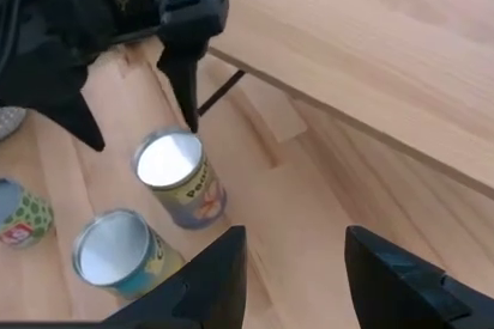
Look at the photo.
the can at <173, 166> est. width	0.058 m
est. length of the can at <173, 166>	0.112 m
